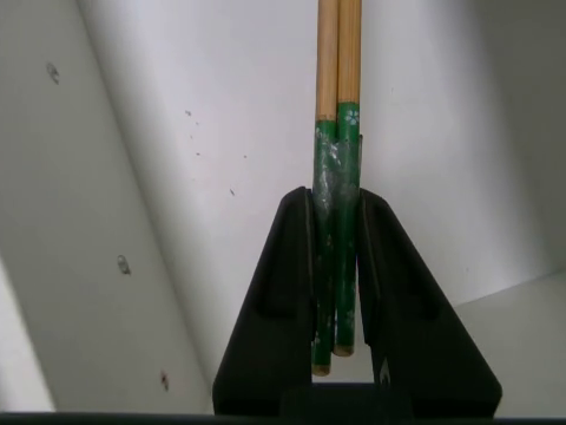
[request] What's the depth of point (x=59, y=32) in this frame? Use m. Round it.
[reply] 0.21m
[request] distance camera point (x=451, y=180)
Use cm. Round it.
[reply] 26cm
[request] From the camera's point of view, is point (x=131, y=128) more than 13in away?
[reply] no
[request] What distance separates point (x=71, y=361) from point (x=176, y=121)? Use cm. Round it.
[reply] 16cm
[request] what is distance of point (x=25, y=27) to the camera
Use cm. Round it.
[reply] 18cm
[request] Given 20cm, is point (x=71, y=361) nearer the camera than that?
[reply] yes
